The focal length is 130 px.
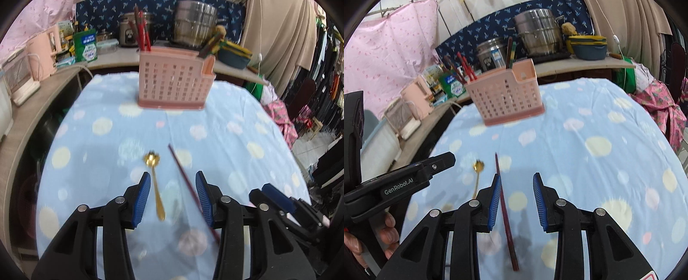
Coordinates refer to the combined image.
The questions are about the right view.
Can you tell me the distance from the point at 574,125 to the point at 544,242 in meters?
0.240

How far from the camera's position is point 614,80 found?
2.024ft

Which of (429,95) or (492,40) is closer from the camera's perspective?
(429,95)

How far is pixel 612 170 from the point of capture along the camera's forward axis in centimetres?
17.9

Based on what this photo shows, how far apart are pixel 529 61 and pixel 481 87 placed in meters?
0.141

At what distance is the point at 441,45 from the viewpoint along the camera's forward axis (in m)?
0.870

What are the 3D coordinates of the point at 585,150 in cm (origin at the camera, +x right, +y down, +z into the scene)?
(13.0, 1.0, 22.7)

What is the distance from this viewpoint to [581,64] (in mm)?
521

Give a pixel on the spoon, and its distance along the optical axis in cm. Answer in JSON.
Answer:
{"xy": [478, 170], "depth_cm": 27.7}

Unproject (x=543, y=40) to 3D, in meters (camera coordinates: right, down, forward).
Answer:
(0.152, -0.607, 0.592)

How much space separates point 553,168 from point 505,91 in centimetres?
21.6

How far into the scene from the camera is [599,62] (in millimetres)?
513

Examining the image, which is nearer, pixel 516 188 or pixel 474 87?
pixel 516 188

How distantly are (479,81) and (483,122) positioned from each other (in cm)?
15.0

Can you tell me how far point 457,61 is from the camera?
1.038 m

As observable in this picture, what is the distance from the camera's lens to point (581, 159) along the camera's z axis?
217 mm

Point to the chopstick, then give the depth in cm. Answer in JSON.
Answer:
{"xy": [504, 206], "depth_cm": 20.5}

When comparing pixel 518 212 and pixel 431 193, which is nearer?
pixel 518 212

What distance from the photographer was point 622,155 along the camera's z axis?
189mm

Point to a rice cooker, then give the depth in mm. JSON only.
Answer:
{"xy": [492, 55], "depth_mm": 747}
